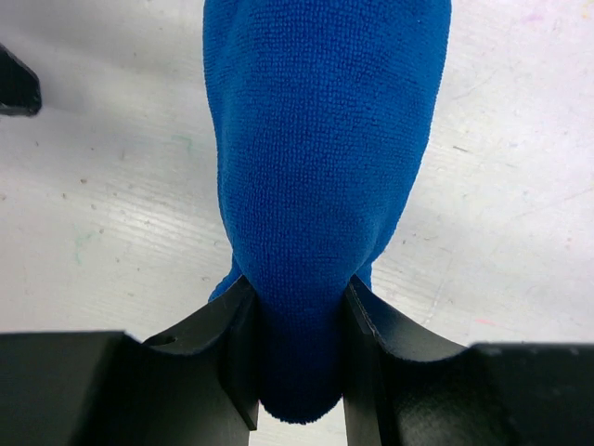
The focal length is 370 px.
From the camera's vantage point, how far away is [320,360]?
0.340 ft

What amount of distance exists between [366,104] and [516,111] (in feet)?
0.554

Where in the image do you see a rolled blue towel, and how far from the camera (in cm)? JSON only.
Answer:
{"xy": [320, 167], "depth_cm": 9.4}

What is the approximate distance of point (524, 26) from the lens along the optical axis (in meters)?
0.207

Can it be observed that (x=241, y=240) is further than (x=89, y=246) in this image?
No

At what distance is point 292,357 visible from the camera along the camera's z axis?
10.2 cm

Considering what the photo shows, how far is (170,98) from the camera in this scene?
20.9 centimetres

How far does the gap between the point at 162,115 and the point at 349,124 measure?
0.507 ft

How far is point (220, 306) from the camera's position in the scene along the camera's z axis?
0.095 meters

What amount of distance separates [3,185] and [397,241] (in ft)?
0.789

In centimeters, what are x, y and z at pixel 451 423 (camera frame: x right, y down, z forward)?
(1.2, 1.6, 2.9)

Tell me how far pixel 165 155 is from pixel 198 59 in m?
0.058

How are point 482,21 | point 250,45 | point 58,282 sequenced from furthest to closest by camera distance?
point 58,282 → point 482,21 → point 250,45

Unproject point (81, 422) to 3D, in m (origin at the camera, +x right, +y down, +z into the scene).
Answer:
(-0.018, 0.016, 0.029)

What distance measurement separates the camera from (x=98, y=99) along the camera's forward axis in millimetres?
207

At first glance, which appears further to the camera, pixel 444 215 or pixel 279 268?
pixel 444 215

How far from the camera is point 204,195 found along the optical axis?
0.721ft

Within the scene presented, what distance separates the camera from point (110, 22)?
0.656ft
